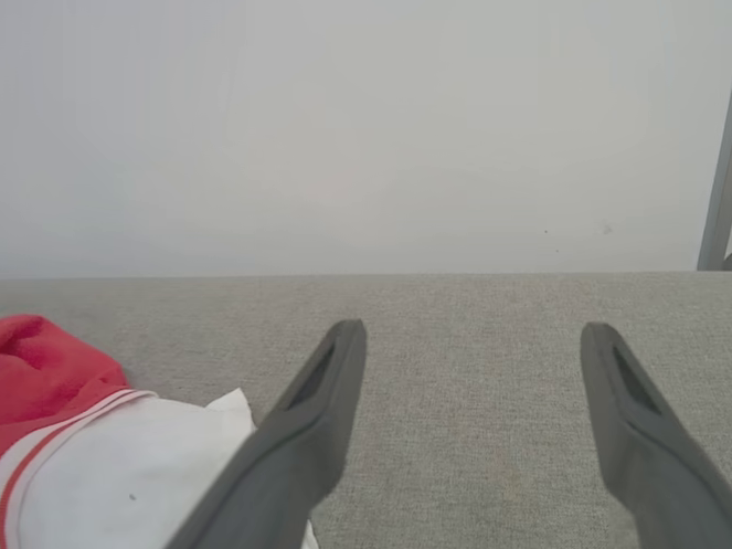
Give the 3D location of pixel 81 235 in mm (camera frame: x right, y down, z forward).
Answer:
(-299, -43, 643)

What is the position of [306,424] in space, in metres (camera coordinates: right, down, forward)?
(-0.009, 0.023, 0.088)

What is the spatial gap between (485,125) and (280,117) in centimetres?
19.2

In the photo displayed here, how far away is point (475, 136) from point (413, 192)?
8.4cm

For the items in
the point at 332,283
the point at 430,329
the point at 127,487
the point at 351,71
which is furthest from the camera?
the point at 351,71

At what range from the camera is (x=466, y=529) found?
0.220m

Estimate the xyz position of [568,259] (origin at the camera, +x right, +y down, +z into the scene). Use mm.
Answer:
(211, -15, 550)

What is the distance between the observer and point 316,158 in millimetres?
545

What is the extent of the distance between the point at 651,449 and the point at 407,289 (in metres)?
0.320

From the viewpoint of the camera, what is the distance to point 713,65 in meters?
0.429

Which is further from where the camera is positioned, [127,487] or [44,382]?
[44,382]

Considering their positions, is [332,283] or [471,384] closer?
[471,384]

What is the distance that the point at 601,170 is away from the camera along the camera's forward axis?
0.497 metres

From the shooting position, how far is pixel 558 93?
1.536ft

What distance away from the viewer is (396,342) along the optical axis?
331mm

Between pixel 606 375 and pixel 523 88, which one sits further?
pixel 523 88

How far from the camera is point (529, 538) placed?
21.2 cm

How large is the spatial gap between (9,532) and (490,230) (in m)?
0.435

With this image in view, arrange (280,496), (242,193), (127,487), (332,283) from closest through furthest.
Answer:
(280,496)
(127,487)
(332,283)
(242,193)

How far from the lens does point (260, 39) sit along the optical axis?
496 mm

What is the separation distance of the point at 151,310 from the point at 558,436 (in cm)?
29.2

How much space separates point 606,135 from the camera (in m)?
0.479

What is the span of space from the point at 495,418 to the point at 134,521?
0.154m
